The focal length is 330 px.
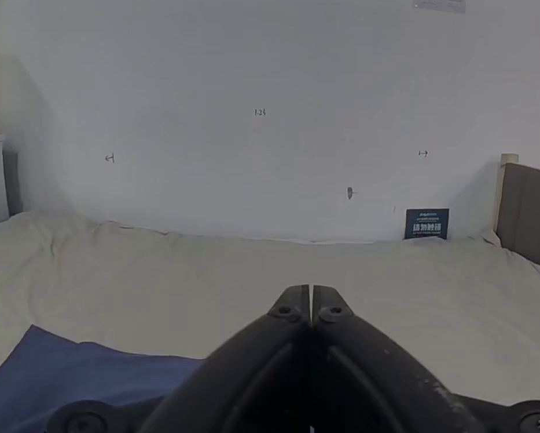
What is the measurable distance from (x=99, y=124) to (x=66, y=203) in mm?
424

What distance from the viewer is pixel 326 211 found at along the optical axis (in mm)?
1218

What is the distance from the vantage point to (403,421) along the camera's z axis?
5.3 centimetres

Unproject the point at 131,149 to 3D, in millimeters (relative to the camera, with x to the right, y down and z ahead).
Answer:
(-573, -250, 1260)

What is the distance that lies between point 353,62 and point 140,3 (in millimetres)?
903

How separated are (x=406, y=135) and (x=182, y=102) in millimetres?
857

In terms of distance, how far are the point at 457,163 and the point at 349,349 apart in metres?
1.256

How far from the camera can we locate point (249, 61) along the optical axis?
1.105 metres

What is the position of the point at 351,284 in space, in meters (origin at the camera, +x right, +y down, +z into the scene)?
(0.213, 0.189, 0.862)

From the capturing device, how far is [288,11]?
1033 millimetres

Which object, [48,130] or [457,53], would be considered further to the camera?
[48,130]

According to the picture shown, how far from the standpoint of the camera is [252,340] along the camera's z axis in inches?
3.36

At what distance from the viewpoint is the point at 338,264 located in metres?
0.993

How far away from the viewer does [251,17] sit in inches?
41.58

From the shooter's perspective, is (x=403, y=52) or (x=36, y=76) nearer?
(x=403, y=52)

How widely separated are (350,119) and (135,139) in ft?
2.797

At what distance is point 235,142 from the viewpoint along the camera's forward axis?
1.193 m

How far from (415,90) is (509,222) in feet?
1.957

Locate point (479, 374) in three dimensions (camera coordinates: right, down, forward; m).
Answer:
(0.352, 0.305, 0.472)

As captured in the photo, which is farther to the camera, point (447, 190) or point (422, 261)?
point (447, 190)

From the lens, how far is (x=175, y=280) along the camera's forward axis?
87.7cm
